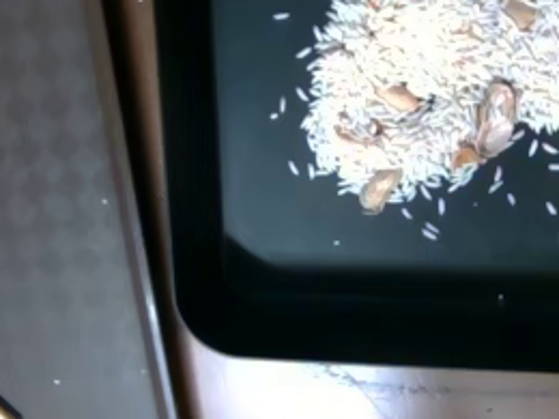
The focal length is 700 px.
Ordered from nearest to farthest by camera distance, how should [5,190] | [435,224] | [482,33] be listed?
[482,33]
[435,224]
[5,190]

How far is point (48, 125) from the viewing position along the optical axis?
11.85 inches

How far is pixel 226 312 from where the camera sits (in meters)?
0.296

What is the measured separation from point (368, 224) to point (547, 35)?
0.100m

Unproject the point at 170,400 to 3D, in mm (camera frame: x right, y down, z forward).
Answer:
(-49, 86, 319)

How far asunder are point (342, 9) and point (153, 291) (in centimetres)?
14.6

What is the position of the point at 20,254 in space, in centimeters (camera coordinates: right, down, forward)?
(-11.8, 2.0, 32.1)

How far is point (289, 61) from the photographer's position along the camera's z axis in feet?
0.901

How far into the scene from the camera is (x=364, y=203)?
285mm

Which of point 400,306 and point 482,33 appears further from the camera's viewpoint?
point 400,306

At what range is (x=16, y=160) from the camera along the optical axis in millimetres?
308

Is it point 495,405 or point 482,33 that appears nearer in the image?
point 482,33

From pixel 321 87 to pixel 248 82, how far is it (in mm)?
30

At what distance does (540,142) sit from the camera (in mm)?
264

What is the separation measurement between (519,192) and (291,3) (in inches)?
4.55

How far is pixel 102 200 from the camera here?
1.004ft

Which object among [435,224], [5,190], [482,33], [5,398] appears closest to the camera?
[482,33]

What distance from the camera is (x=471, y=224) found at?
0.279m

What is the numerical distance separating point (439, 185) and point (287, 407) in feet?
0.407

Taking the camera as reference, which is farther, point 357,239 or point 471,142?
point 357,239

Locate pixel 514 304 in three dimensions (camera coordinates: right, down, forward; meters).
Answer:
(0.096, 0.038, 0.285)

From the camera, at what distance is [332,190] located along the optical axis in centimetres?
28.6

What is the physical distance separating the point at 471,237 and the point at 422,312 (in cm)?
3.8
